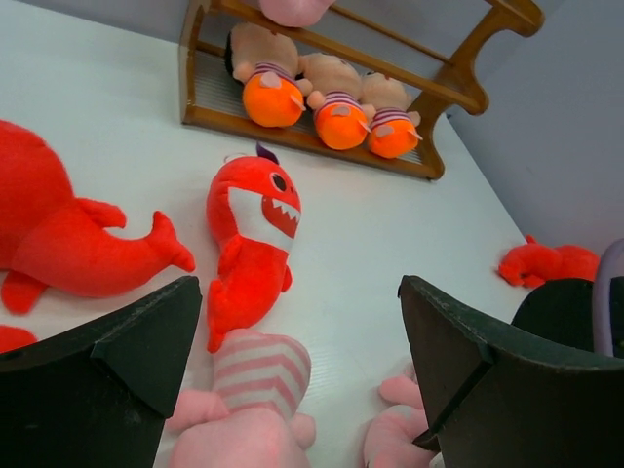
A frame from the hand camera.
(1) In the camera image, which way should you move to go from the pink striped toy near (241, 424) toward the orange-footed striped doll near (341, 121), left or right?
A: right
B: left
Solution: A
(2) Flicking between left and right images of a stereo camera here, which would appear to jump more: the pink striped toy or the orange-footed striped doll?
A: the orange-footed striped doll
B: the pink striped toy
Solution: B
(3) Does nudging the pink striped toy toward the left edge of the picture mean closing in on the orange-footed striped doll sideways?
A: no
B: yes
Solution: A
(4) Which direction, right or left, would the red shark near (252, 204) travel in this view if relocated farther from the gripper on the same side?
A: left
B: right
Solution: A
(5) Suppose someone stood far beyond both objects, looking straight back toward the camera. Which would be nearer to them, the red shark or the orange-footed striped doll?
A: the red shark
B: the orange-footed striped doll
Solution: B
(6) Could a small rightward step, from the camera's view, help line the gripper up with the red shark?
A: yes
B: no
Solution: B
